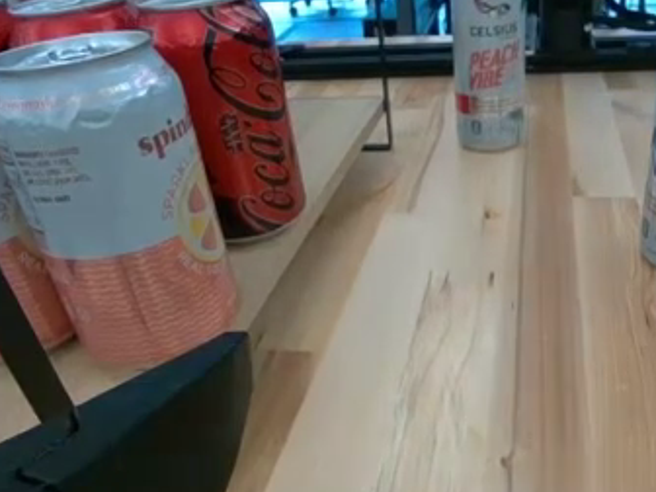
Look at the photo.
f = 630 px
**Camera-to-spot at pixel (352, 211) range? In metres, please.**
0.479 m

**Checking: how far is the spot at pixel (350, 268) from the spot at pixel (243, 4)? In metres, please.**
0.174 m

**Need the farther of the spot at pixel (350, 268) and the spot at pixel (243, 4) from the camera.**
The spot at pixel (350, 268)

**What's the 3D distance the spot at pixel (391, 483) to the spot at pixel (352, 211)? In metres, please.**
0.246 m

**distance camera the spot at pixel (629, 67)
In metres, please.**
0.670 m

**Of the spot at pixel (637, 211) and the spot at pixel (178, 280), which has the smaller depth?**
The spot at pixel (178, 280)

